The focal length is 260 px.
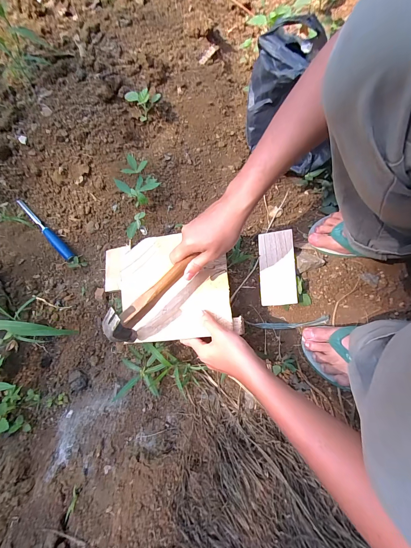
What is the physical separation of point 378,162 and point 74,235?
0.643 meters

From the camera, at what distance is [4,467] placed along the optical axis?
48.8 centimetres

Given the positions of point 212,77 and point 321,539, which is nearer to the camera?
point 321,539

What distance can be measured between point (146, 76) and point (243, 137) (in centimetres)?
26.9

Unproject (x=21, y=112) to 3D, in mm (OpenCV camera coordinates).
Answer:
(-459, -403, 645)

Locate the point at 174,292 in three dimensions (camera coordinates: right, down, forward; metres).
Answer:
(-0.057, 0.033, 0.475)

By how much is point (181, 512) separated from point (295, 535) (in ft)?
0.542

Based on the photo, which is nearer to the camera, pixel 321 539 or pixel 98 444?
pixel 321 539

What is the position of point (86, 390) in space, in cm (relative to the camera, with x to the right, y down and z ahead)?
(-25.2, 24.7, 55.1)

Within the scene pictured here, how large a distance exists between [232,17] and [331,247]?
2.508 ft

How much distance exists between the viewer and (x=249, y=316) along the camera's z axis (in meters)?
0.540

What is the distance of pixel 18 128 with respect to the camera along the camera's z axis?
0.633 m

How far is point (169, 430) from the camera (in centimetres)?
47.8

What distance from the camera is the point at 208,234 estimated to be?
1.234ft

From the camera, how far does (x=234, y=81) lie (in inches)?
25.92

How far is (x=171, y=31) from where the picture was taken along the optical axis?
2.158 ft

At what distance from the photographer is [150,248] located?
1.663ft

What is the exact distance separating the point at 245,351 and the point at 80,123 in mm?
626

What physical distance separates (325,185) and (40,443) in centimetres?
80.7

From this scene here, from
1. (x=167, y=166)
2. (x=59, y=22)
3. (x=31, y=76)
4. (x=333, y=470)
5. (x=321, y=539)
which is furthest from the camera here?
(x=59, y=22)

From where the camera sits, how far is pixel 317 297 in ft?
1.767

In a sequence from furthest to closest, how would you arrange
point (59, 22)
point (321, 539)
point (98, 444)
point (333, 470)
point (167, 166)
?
point (59, 22) → point (167, 166) → point (98, 444) → point (321, 539) → point (333, 470)

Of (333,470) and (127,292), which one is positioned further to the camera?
(127,292)
